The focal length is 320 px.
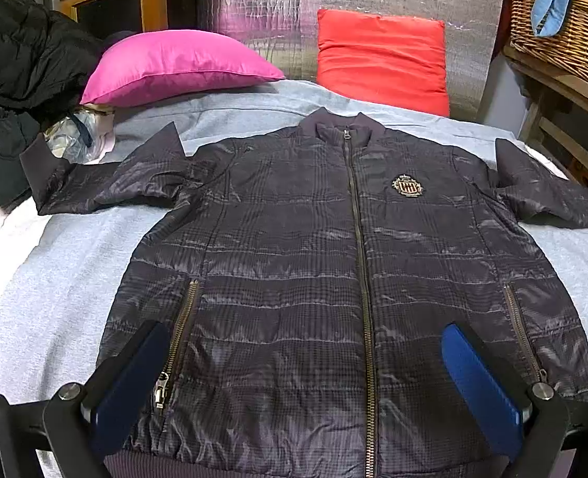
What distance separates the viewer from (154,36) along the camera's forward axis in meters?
0.504

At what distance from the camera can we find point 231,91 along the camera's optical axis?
613 mm

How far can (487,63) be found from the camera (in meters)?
0.809

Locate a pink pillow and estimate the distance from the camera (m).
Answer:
(180,65), 0.503 m

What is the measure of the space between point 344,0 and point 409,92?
14.99 inches

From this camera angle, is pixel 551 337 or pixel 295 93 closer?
pixel 551 337

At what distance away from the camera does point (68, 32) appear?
0.472 metres

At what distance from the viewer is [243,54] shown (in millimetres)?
565

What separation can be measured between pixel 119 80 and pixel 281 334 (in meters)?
0.513

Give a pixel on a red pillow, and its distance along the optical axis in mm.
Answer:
(384, 65), 776 mm

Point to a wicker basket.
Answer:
[566, 28]

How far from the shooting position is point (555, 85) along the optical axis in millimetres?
564

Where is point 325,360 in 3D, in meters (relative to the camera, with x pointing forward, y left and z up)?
(0.244, -0.024, -0.098)

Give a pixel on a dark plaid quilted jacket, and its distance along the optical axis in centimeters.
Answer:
(295, 269), 32.5 centimeters

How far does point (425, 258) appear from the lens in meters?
0.331

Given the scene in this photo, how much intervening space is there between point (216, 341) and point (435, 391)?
0.188m

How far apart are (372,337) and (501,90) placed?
3.690 feet

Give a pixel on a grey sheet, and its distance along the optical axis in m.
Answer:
(44, 290), 0.310 m

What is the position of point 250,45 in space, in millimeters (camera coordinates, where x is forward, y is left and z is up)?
(943, 153, 655)

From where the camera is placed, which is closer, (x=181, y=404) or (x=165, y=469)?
(x=165, y=469)

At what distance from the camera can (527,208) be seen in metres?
0.353

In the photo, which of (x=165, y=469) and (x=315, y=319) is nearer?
(x=165, y=469)
